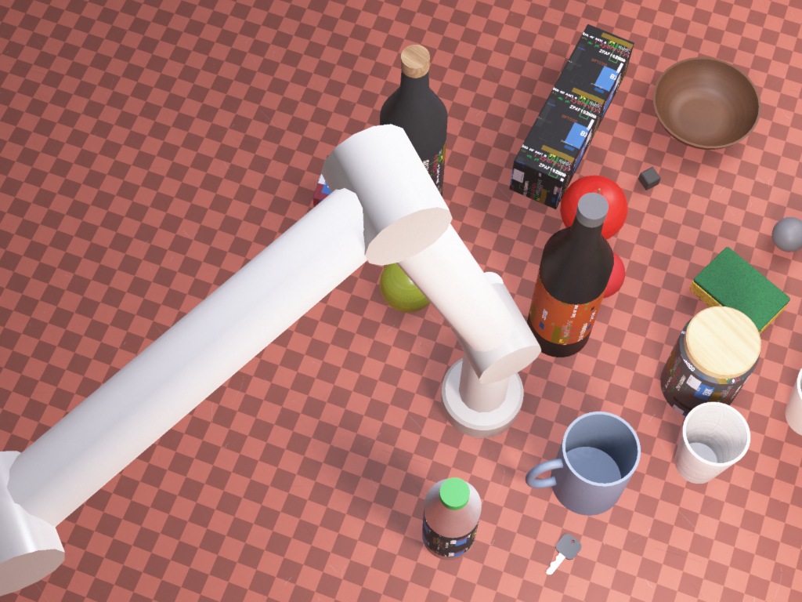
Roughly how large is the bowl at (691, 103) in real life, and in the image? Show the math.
Physical size ≈ 13.4 cm
Edges: (653, 103), (760, 103)
Apparent size = 760 - 653 = 107 px
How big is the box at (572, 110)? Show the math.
Physical size ≈ 23.5 cm
Edges: (528, 197), (612, 34)
Apparent size = √((612 - 528)² + (197 - 34)²) = 183 px
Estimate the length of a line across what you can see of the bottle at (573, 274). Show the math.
Physical size ≈ 7.3 cm
Edges: (540, 263), (606, 285)
Apparent size = √((606 - 540)² + (285 - 263)²) = 70 px
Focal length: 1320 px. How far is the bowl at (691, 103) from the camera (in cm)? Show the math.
Depth = focal length × physical size / apparent size = 1320 × 13.4 / 107 = 165.3 cm
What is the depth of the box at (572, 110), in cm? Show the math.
Depth = focal length × physical size / apparent size = 1320 × 23.5 / 183 = 169.5 cm
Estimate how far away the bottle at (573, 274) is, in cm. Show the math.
Depth = focal length × physical size / apparent size = 1320 × 7.3 / 70 = 137.7 cm
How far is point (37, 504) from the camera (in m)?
0.898
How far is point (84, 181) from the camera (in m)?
1.650
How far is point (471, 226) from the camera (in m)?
1.627
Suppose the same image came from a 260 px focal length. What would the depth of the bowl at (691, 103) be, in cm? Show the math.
Depth = focal length × physical size / apparent size = 260 × 13.4 / 107 = 32.6 cm
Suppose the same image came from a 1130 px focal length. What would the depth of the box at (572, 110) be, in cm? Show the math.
Depth = focal length × physical size / apparent size = 1130 × 23.5 / 183 = 145.1 cm
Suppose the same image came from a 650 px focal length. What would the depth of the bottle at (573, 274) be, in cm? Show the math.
Depth = focal length × physical size / apparent size = 650 × 7.3 / 70 = 67.8 cm
